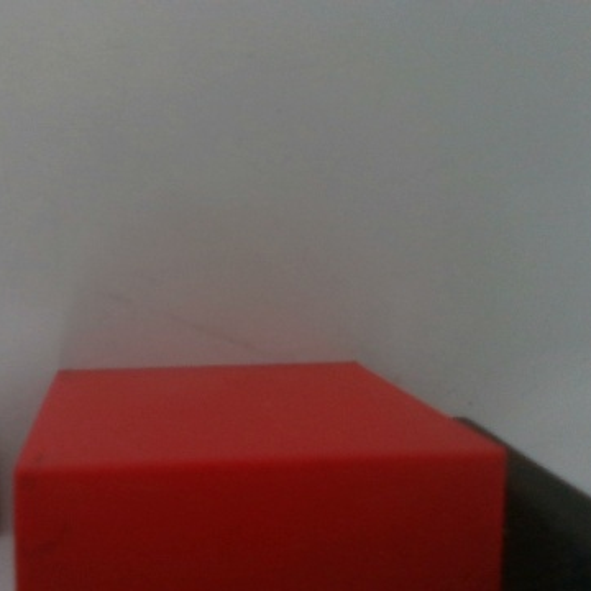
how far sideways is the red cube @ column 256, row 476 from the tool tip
right 0.2 centimetres
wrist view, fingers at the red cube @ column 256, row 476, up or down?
up
